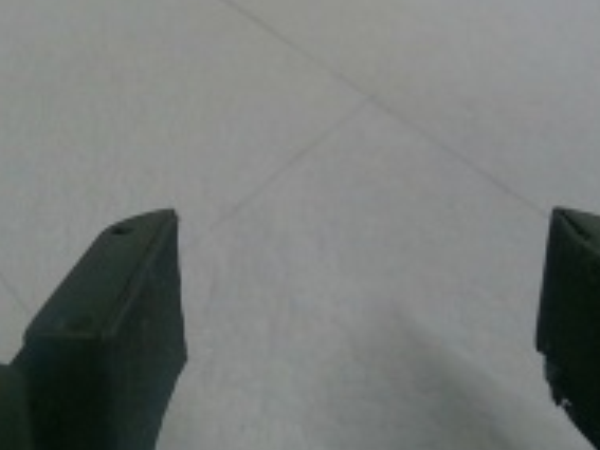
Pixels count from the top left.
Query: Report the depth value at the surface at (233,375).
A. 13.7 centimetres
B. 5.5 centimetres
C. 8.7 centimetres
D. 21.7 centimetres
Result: A
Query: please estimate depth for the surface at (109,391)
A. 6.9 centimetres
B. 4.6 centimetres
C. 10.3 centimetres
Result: A
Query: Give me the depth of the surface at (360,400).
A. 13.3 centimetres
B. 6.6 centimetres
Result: A
